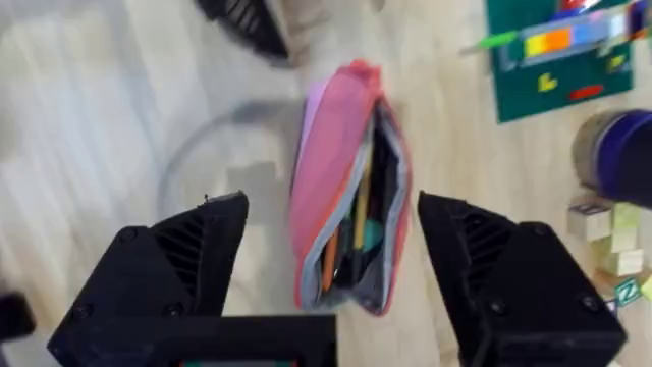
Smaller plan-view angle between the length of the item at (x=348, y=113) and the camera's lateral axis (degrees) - 88°
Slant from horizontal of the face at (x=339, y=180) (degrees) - 59°
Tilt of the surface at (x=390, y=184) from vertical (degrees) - 4°
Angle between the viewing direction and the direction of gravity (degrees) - 14°
